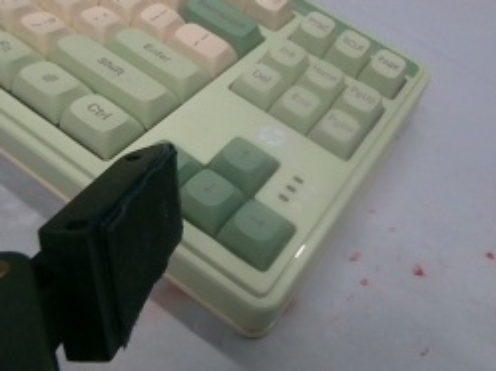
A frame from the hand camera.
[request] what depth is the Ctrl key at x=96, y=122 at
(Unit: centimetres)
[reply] About 14.5 centimetres.
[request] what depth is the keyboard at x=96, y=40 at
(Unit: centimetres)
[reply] About 17.5 centimetres.
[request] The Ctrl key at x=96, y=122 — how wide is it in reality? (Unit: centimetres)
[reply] About 1.6 centimetres.
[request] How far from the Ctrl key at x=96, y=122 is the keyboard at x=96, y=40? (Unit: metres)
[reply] About 0.049 metres.
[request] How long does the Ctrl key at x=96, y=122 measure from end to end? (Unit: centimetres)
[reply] About 2.3 centimetres.
